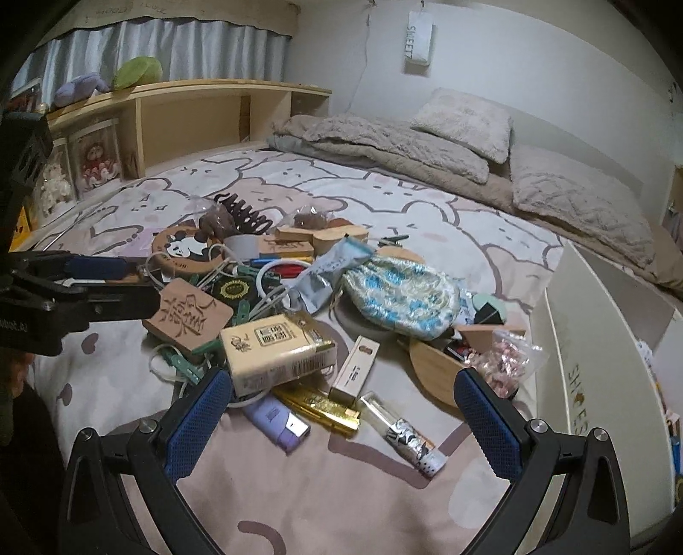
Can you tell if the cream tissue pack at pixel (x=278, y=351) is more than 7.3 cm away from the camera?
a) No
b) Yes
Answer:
b
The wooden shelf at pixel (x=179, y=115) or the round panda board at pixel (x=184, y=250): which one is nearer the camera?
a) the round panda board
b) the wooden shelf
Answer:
a
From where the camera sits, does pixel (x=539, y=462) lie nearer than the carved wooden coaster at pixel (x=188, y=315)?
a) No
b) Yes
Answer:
b
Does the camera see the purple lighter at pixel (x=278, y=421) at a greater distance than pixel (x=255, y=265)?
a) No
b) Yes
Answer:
a
